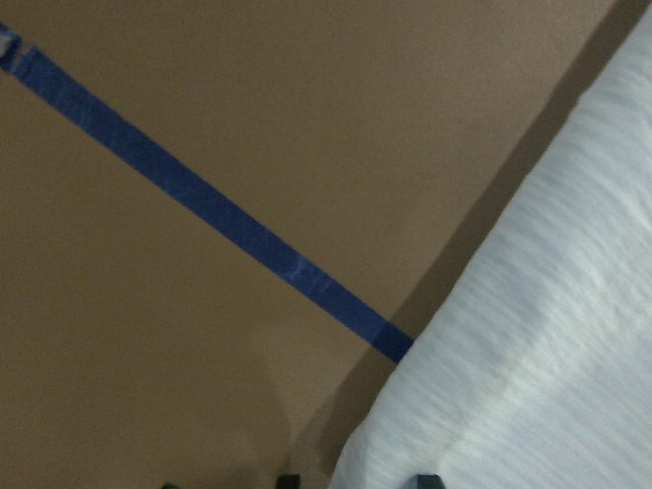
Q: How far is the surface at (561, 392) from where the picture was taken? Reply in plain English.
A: 151 mm, roughly.
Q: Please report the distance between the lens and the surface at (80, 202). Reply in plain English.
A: The depth is 137 mm.
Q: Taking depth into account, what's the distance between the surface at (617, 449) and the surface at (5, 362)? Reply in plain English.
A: Best guess: 199 mm.
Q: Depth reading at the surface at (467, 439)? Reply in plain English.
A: About 148 mm.
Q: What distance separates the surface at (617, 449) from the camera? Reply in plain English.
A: Somewhere near 159 mm.
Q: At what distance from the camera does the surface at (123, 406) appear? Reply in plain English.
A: Somewhere near 149 mm.
